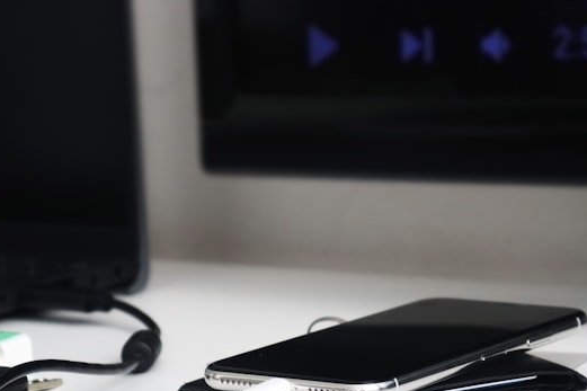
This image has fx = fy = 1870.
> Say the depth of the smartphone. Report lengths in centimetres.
About 56.7 cm.
